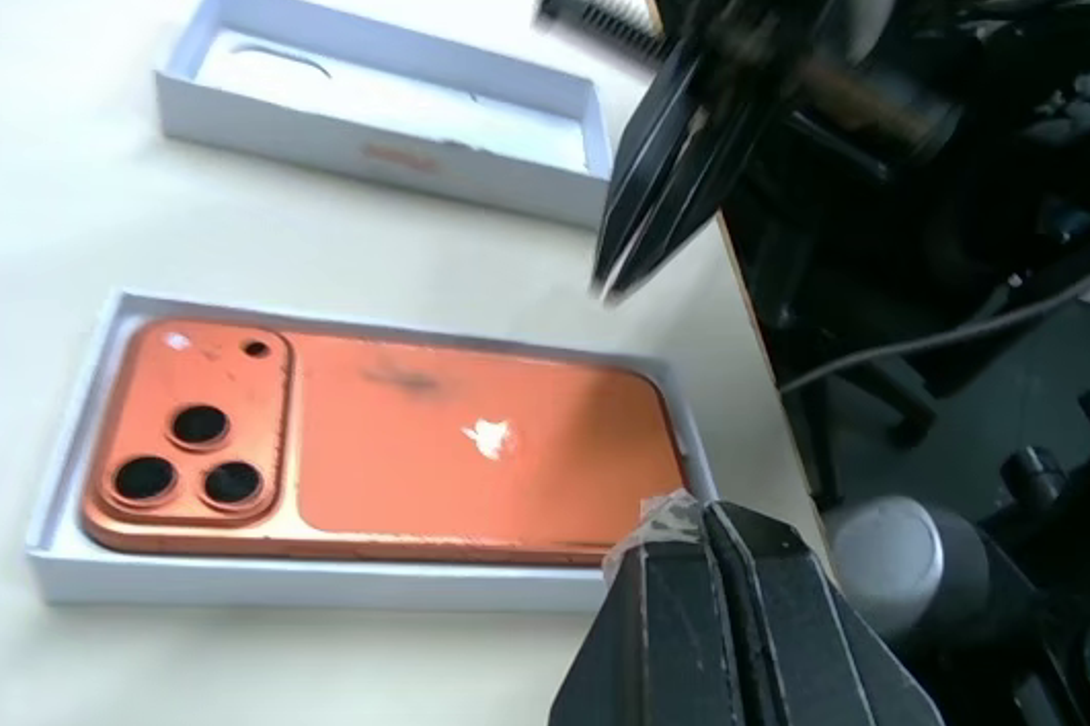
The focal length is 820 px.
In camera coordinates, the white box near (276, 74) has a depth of 347 millimetres.
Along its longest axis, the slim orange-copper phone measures 164 millimetres.
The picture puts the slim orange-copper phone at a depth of 215 millimetres.
